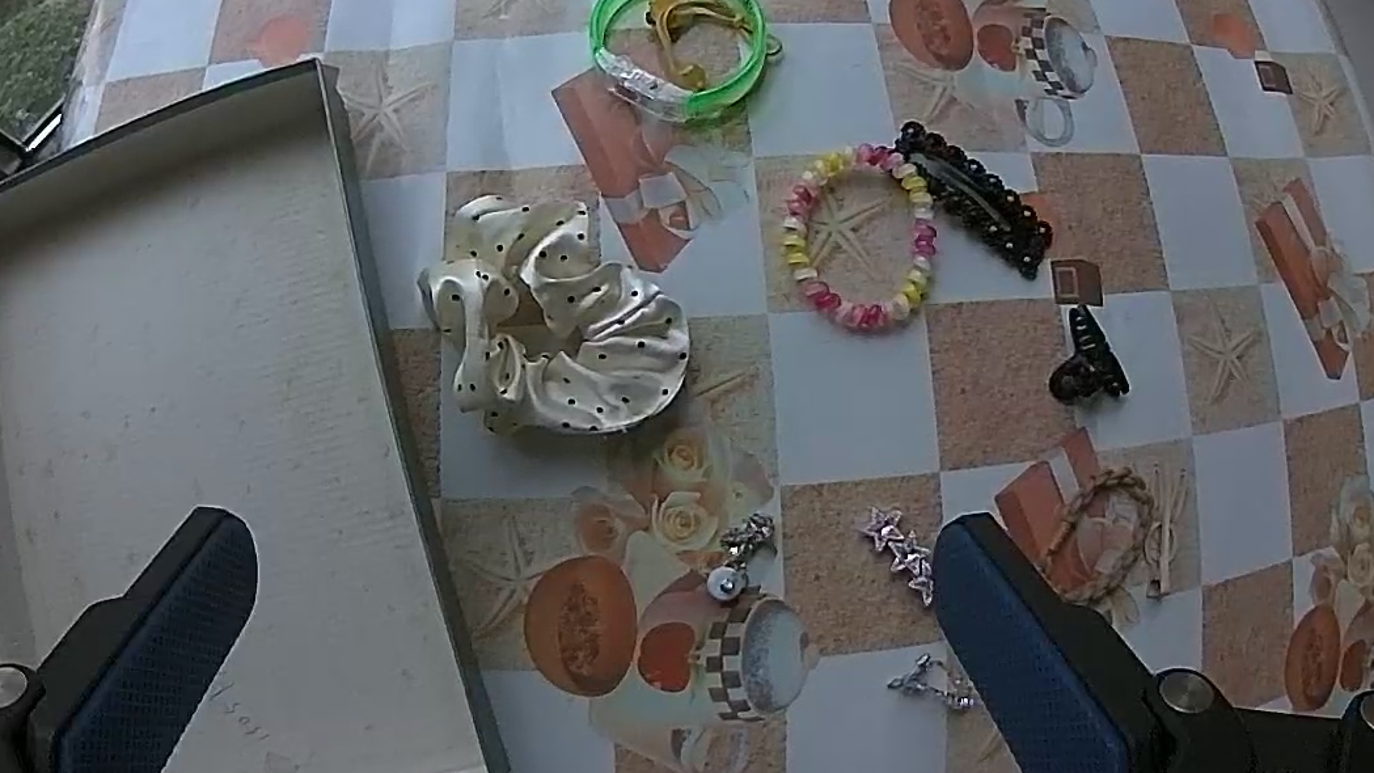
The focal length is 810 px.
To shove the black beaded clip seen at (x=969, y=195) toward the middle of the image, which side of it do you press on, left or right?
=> Right
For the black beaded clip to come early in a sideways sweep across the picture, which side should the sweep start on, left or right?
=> Right
